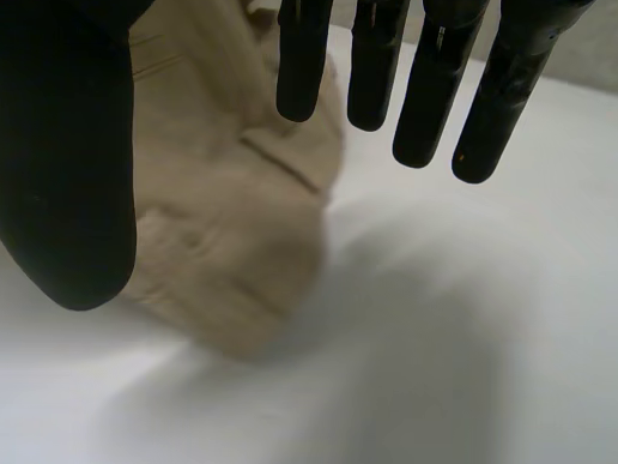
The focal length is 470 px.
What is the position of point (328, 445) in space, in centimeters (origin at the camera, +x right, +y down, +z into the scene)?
(1.0, 11.0, 24.2)

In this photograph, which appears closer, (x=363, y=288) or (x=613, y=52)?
(x=363, y=288)

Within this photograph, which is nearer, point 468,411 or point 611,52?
point 468,411

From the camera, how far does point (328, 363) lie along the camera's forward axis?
0.274 metres

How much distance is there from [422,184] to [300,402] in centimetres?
21.6

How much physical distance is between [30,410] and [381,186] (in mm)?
288

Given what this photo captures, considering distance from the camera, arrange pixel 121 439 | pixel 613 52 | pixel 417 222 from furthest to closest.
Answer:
pixel 613 52, pixel 417 222, pixel 121 439

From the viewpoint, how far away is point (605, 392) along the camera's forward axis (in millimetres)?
269

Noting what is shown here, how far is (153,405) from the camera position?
0.832 ft

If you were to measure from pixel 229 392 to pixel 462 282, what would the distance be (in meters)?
0.167

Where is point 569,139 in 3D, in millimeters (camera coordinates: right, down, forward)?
(260, -92, 478)

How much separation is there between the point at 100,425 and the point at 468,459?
7.64 inches

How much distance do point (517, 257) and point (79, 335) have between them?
0.295 m

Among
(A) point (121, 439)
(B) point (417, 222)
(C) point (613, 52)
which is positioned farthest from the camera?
(C) point (613, 52)

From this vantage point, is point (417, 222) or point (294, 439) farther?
point (417, 222)

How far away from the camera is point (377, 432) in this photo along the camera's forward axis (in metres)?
0.248

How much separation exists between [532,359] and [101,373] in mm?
252

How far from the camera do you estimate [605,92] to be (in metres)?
0.575

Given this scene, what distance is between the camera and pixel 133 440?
240mm

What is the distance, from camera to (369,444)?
0.243 meters

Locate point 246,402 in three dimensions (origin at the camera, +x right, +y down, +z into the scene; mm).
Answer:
(-35, 93, 256)

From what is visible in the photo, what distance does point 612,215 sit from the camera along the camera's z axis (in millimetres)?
379

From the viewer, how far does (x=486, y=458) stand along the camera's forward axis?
24.0cm
